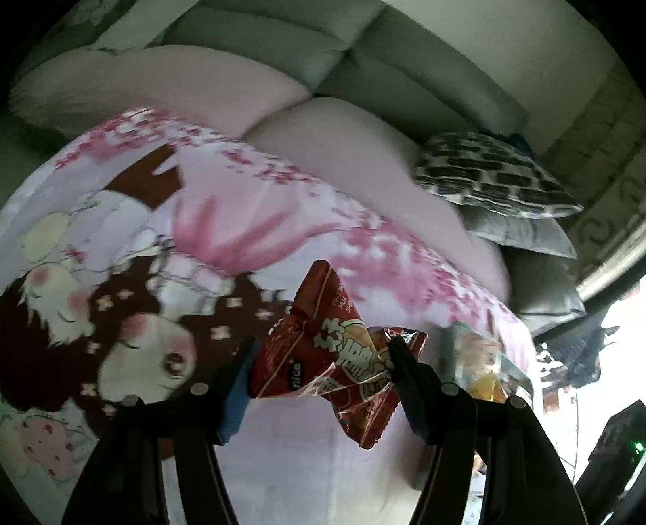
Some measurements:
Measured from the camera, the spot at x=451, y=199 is 49.3 cm away.
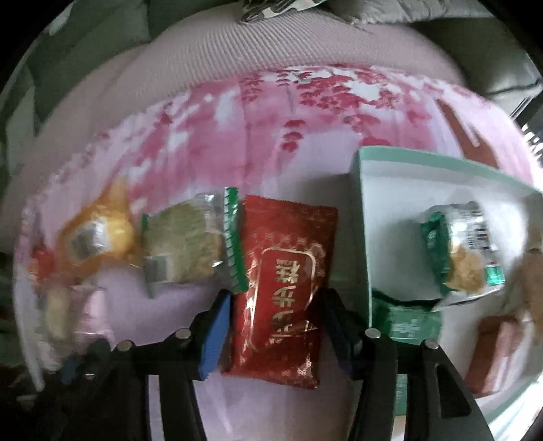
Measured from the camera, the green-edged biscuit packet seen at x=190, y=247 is 11.3 cm away.
